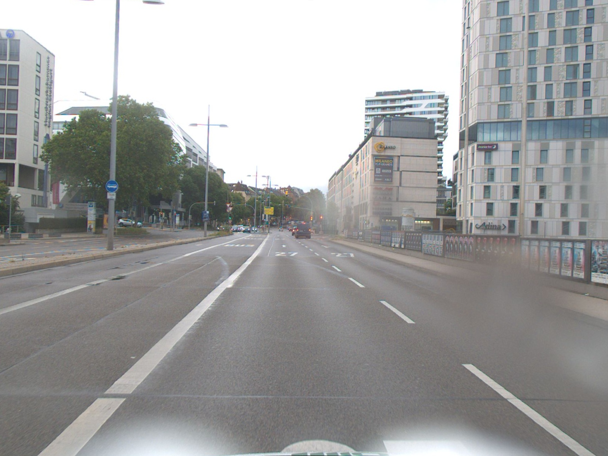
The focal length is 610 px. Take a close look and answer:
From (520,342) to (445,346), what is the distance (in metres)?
1.19

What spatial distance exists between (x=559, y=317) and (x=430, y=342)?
3.81m

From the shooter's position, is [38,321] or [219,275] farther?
[219,275]

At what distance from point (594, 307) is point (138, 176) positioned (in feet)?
230

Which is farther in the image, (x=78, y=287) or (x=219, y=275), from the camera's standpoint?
(x=219, y=275)

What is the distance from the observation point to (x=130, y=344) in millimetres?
8034

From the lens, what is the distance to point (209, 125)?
70937mm

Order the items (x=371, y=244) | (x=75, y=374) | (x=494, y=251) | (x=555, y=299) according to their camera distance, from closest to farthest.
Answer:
(x=75, y=374) → (x=555, y=299) → (x=494, y=251) → (x=371, y=244)

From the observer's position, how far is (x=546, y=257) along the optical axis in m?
15.7

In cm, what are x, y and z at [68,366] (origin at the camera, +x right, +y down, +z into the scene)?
(-259, 146, 679)

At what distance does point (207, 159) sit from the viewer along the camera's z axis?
7061 centimetres

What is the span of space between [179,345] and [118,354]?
36.0 inches

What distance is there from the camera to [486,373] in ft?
21.9

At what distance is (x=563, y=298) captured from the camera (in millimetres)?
13039

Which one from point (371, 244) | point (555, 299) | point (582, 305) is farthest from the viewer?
point (371, 244)

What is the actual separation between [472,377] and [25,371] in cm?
477

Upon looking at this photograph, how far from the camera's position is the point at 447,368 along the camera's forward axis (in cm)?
687

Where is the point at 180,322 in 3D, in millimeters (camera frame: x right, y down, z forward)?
(-1987, 1453, 9918)

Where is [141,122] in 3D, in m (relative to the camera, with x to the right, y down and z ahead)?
(-20.74, -12.81, 78.62)

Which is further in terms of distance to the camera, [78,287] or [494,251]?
[494,251]

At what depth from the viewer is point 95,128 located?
76.8m

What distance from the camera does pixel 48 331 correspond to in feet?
29.6

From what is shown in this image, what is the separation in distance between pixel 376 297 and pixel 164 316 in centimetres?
514
